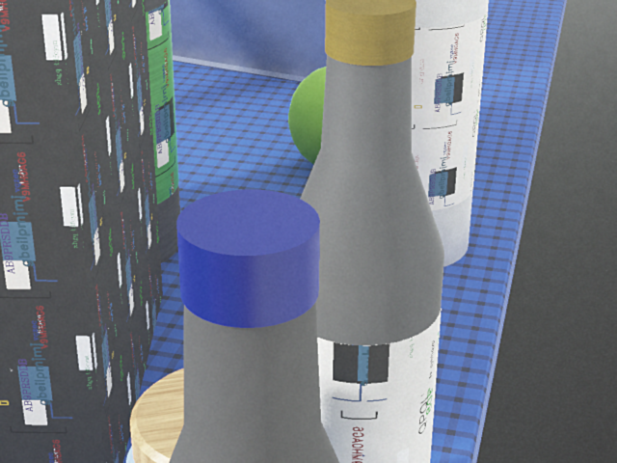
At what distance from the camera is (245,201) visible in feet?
0.820

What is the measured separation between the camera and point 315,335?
25.2cm

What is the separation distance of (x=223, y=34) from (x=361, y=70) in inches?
22.86

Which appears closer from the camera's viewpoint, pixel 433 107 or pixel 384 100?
pixel 384 100

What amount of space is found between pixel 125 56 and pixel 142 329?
0.464 ft

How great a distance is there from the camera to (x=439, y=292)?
420 millimetres

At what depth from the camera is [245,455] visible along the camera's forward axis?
25.1 cm

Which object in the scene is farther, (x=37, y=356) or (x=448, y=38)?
(x=448, y=38)

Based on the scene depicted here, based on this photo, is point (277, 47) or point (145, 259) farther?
point (277, 47)

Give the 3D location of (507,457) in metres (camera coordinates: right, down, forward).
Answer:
(0.290, 0.329, 1.678)

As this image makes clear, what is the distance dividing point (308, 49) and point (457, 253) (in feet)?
0.944

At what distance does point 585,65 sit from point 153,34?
2686mm

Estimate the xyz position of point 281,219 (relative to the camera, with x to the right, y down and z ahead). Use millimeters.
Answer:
(-6, -3, 242)

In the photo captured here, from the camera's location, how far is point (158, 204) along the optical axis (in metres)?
0.673

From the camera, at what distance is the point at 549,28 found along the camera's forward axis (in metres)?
1.091

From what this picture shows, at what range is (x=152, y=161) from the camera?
612mm

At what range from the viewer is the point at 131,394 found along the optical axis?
54.9 cm

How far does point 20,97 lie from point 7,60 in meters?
0.014

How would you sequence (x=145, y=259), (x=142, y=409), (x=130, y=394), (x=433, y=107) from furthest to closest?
(x=433, y=107), (x=145, y=259), (x=130, y=394), (x=142, y=409)

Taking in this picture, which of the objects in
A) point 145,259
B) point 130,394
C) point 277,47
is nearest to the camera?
point 130,394

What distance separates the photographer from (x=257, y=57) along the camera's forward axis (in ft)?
3.124

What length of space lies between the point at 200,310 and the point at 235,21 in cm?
70.5

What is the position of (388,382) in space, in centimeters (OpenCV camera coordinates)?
(2.9, 5.5, 41.8)
